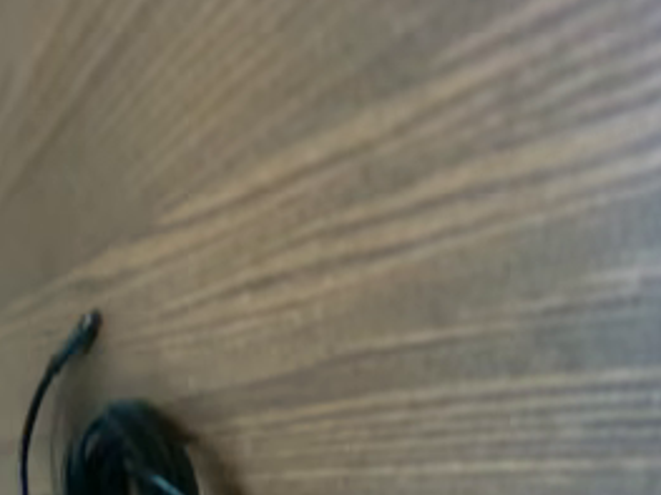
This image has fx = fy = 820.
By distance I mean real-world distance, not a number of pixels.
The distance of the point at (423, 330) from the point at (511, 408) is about 3.3 cm.
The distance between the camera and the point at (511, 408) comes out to 21.8 cm.
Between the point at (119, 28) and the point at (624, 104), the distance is 22.2 cm.
